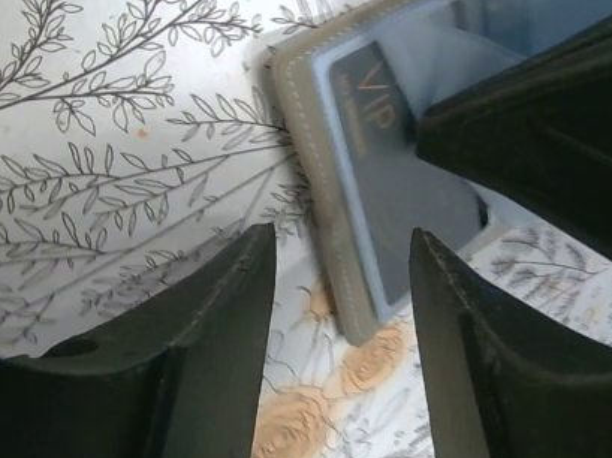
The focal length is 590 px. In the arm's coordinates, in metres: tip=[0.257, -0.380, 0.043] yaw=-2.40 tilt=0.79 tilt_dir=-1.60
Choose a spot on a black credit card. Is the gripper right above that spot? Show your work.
Black credit card: pixel (407, 195)
Spot straight below the gripper: (291, 210)
Error right in the picture ≈ 0.037 m
Error up in the picture ≈ -0.001 m
Picture right, in the arm's axes = (cos(yaw), sin(yaw)) = (cos(-2.40), sin(-2.40)) = (-0.737, -0.675)
Picture up, in the arm's axes = (-sin(yaw), cos(yaw)) = (0.675, -0.737)
Move = error right * picture right + error up * picture up = 0.037 * (-0.737, -0.675) + (-0.001) * (0.675, -0.737) = (-0.028, -0.024) m
Goal = tip + move = (0.257, -0.380) + (-0.028, -0.024) = (0.229, -0.404) m
Distance to move = sqrt((-0.028)^2 + (-0.024)^2) = 0.037 m
Lined up (within 0.02 m)? 0.037 >= 0.02, so no
